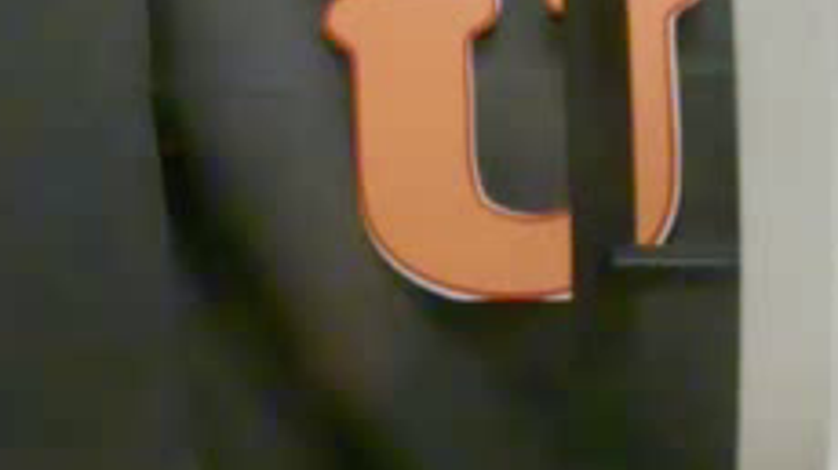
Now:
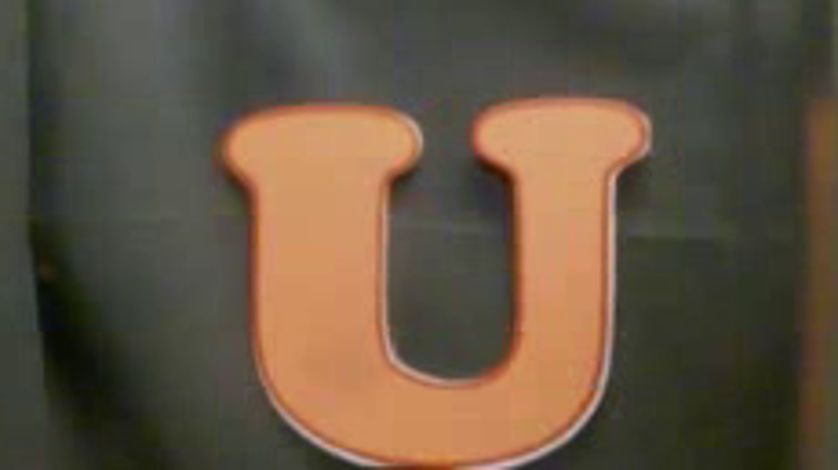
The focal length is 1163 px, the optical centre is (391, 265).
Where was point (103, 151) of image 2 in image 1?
[215, 27]
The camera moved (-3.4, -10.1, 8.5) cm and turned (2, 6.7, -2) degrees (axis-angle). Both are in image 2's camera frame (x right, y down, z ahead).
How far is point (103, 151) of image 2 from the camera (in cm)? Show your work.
In image 1: (215, 27)
Lens distortion: too large to triangulate
Depth by eye ≈ 85.0 cm
